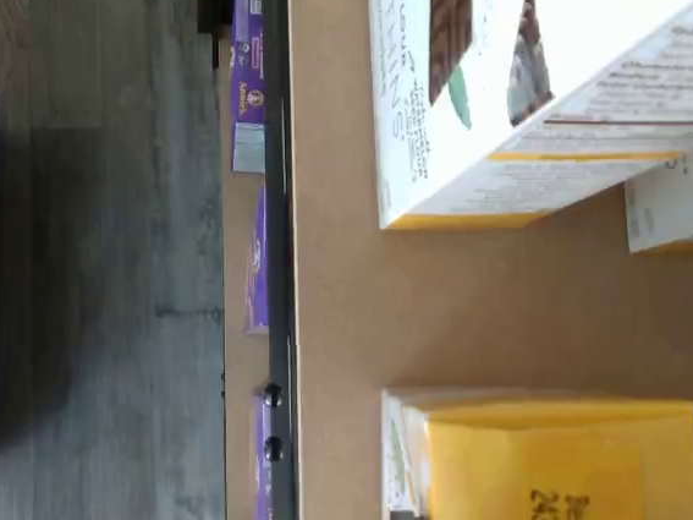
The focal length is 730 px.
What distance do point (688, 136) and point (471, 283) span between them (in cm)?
11.2

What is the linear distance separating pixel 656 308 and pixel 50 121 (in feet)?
2.829

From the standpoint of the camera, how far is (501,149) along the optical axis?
0.158 meters

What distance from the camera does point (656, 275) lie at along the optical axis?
0.889 feet

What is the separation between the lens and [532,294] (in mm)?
261

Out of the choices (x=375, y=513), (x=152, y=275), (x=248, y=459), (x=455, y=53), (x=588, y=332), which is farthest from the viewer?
(x=152, y=275)

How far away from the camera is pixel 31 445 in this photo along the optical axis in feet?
2.929

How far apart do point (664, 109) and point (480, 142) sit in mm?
39

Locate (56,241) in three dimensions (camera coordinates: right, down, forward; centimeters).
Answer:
(-36.2, -2.3, 93.1)

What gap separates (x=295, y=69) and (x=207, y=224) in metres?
0.731

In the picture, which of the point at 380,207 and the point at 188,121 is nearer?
the point at 380,207

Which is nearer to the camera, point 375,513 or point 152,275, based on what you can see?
point 375,513

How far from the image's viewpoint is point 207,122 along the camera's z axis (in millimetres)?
990

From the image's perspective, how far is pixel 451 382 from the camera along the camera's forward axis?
9.91 inches

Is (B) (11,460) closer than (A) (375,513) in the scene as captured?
No

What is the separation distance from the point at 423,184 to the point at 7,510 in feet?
2.807

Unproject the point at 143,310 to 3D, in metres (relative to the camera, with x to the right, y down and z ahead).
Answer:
(-0.257, 0.063, 0.938)

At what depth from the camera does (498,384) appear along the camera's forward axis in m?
0.254

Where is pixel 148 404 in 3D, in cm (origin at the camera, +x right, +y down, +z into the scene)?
(-24.6, 17.9, 92.3)

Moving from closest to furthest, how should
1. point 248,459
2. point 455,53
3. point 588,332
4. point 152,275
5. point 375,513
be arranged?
point 455,53 < point 375,513 < point 588,332 < point 248,459 < point 152,275

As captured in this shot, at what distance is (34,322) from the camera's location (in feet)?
2.996

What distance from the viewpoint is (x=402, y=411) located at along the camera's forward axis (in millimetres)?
196

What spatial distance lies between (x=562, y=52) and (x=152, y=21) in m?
0.964
